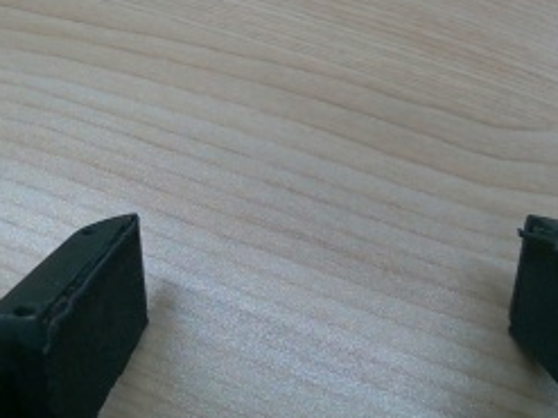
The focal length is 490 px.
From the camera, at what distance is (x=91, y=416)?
0.234ft

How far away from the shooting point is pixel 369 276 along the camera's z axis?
0.351ft

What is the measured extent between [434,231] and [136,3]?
111 millimetres

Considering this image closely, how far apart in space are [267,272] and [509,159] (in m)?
0.067

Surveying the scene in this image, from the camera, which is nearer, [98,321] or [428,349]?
[98,321]

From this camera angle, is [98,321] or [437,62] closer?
[98,321]

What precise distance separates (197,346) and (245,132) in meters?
0.055

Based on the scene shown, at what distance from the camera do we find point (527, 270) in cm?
8.3

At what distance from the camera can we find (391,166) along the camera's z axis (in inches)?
4.76

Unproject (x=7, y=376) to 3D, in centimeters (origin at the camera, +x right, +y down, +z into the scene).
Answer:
(-3.3, 2.1, 6.1)

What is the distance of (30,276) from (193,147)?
6.2 cm

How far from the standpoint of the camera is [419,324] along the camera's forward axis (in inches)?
4.01

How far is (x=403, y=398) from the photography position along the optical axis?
3.73 inches

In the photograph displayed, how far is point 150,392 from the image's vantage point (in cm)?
9.6

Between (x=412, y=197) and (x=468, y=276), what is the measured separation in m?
0.022

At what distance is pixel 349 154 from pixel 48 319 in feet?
0.269

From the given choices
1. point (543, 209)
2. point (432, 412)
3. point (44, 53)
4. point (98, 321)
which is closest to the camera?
point (98, 321)

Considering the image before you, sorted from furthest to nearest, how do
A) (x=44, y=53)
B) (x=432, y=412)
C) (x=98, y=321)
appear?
(x=44, y=53) → (x=432, y=412) → (x=98, y=321)

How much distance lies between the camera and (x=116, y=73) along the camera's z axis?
0.136m

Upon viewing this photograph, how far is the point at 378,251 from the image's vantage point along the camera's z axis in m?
0.110

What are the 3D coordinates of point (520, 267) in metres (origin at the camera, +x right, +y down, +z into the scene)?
(0.042, 0.010, 0.085)

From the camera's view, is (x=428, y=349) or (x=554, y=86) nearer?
(x=428, y=349)

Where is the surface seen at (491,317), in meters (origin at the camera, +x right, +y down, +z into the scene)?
(0.045, 0.023, 0.102)
